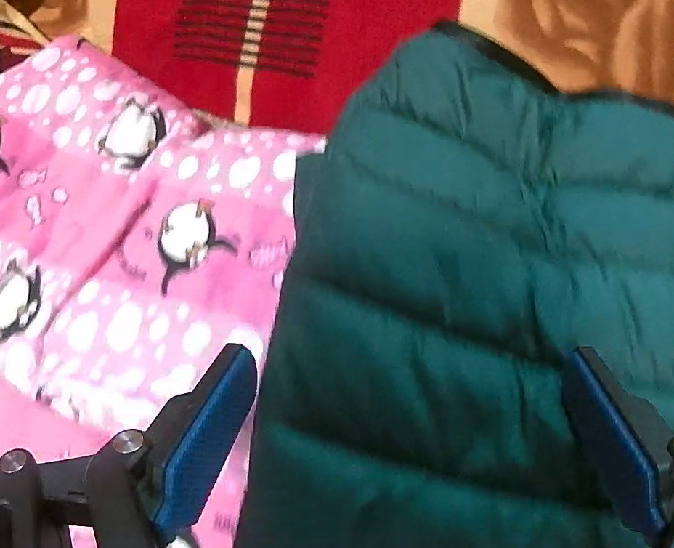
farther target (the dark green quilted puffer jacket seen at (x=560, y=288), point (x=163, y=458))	The dark green quilted puffer jacket seen at (x=560, y=288).
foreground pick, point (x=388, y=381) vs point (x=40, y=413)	Point (x=388, y=381).
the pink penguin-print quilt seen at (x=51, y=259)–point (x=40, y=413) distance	8.8 centimetres.
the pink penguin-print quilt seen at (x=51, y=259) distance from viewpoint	22.3 centimetres.
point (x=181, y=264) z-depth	22.2 centimetres.
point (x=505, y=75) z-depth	15.7 centimetres.
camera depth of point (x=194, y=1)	27.2 centimetres.
